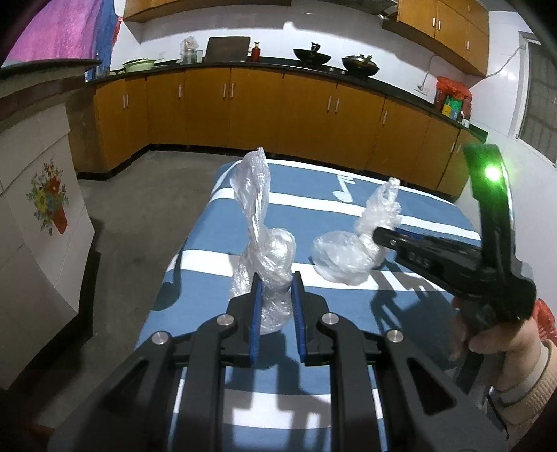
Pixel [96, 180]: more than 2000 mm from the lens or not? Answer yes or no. No.
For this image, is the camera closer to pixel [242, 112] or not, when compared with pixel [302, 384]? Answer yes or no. No.
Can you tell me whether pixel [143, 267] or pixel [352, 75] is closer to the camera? pixel [143, 267]
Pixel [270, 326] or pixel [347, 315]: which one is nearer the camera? pixel [270, 326]
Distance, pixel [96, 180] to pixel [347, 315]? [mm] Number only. 1862
